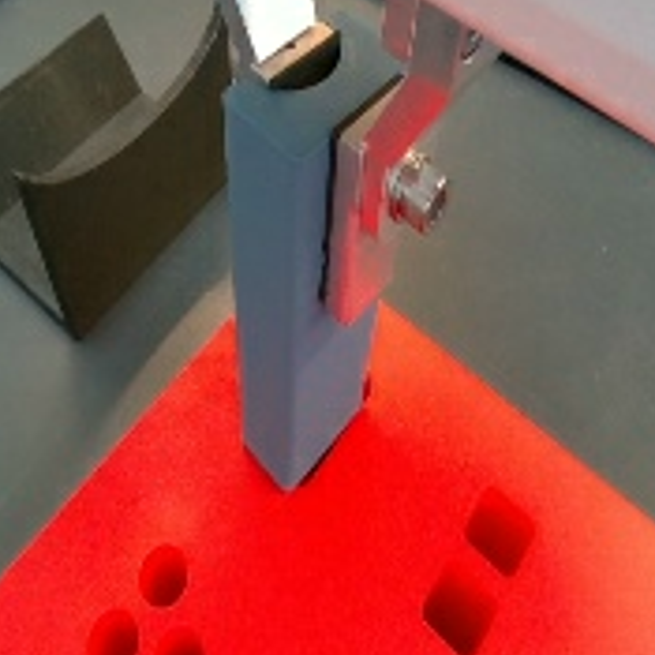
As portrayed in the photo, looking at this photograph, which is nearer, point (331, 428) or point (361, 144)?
point (361, 144)

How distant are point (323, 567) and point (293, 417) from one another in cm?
3.8

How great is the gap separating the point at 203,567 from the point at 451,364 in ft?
0.337

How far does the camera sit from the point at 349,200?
12.0 cm

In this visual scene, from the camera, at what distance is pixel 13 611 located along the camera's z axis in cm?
16.3

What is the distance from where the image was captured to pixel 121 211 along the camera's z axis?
10.45 inches

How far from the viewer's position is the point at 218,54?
0.934ft

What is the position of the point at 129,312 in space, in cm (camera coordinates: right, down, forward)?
(-9.7, -0.6, 28.2)

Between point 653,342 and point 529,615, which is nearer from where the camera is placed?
point 529,615

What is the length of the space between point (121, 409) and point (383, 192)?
0.587 feet

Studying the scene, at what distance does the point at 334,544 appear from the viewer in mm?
181

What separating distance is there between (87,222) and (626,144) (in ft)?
1.006

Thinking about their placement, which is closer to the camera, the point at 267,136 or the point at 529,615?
the point at 267,136

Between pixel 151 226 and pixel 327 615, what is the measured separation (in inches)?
7.02

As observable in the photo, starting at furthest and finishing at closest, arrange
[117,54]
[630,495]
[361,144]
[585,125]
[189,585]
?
[585,125] > [117,54] > [630,495] > [189,585] > [361,144]

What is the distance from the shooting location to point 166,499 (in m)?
0.184

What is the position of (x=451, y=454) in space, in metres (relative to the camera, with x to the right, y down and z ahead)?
(0.041, 0.032, 0.199)

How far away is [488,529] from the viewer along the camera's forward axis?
8.03 inches

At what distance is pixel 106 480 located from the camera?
186 millimetres

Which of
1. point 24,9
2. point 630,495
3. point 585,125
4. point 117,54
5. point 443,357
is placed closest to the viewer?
point 443,357

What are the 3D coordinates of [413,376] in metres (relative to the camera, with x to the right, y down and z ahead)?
(0.031, 0.013, 0.213)

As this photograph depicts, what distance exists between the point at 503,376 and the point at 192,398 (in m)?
0.148

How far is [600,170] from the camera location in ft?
1.153
